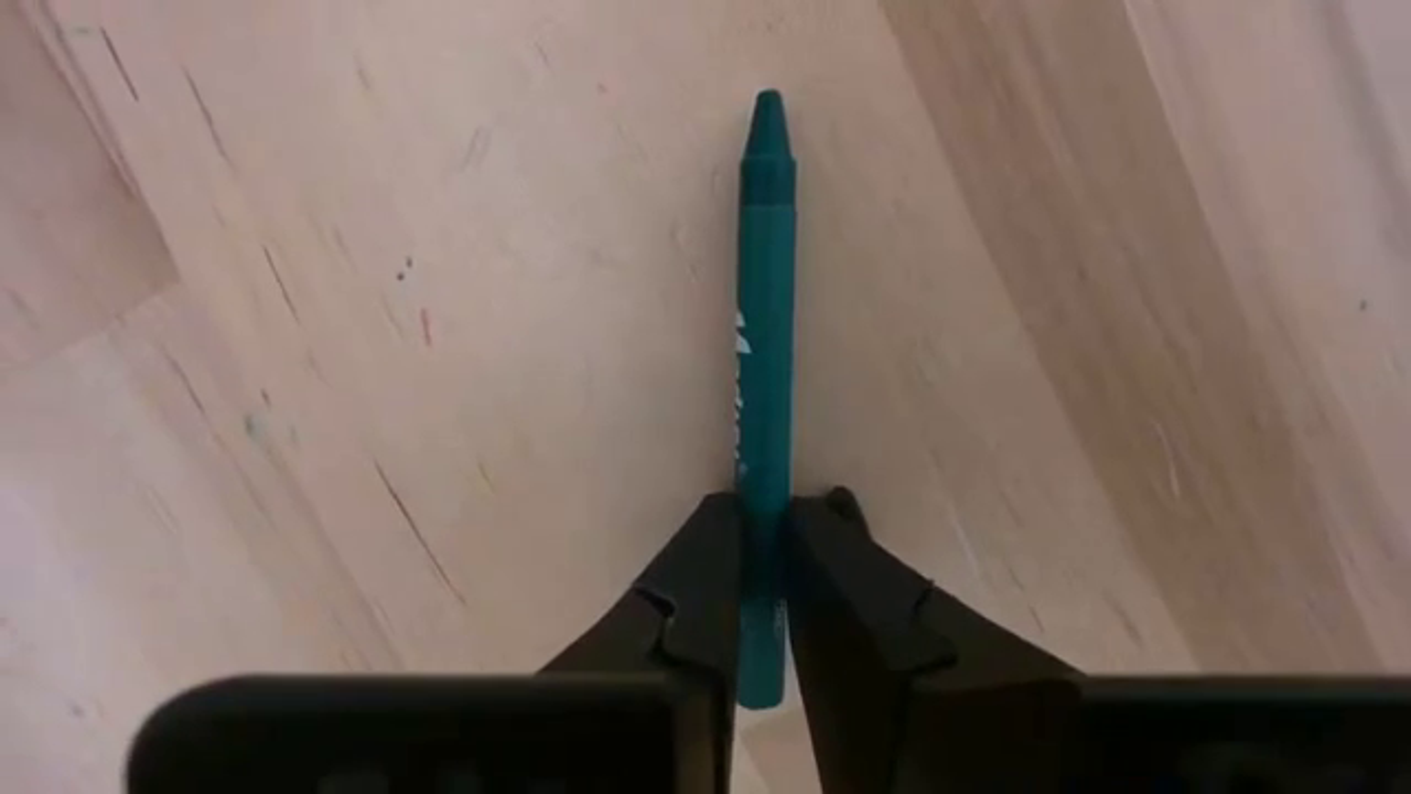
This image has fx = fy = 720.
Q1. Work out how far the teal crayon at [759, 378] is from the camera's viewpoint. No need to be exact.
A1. roughly 10 centimetres

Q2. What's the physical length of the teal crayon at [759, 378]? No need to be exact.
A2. roughly 9 centimetres

